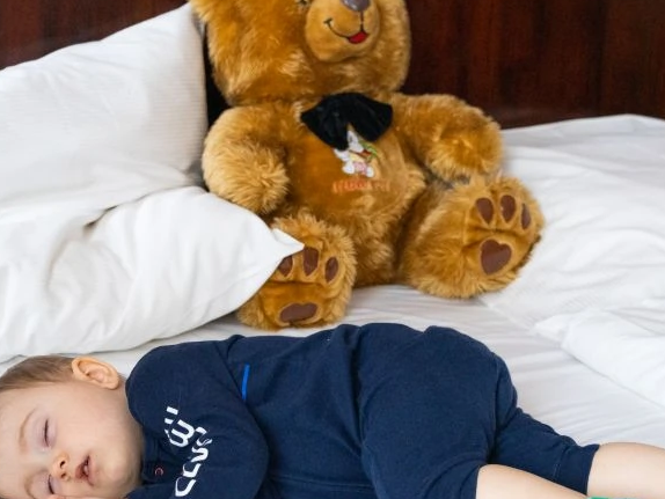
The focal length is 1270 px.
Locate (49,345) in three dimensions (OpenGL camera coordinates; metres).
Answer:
(-0.37, -0.13, -1.72)

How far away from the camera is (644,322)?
1771mm

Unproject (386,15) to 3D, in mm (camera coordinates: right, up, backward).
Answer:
(91, 383, -2131)

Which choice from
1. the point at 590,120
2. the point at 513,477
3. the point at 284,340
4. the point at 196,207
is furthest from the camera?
the point at 590,120

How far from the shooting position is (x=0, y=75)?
73.8 inches

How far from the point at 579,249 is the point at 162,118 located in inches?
26.6

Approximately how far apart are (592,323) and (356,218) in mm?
453

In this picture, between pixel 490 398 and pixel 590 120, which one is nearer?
pixel 490 398

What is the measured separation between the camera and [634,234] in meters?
2.01

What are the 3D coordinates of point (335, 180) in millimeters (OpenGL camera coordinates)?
(6, 109, -2042)

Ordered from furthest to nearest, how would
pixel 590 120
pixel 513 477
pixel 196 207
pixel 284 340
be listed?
pixel 590 120
pixel 196 207
pixel 284 340
pixel 513 477

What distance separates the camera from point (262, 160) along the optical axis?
1948 mm

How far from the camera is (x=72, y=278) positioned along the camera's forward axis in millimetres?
1762

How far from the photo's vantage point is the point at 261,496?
1.36 m

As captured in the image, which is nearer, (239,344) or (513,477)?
(513,477)

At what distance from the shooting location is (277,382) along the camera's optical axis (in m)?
1.44

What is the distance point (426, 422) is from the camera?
131cm

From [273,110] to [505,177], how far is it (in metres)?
0.40

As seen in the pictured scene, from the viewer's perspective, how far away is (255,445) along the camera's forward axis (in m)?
1.33

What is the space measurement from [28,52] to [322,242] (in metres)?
0.54

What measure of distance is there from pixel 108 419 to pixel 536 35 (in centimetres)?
138

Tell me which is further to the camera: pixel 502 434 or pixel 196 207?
pixel 196 207

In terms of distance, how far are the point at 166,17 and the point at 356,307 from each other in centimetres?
53
